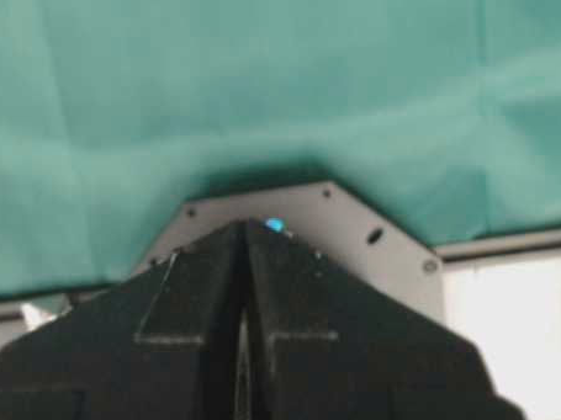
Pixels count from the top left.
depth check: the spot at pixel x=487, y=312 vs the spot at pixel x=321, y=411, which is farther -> The spot at pixel x=487, y=312.
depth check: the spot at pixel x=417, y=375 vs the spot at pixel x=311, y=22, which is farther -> The spot at pixel x=311, y=22.
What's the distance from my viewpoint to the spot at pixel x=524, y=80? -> 455 millimetres.
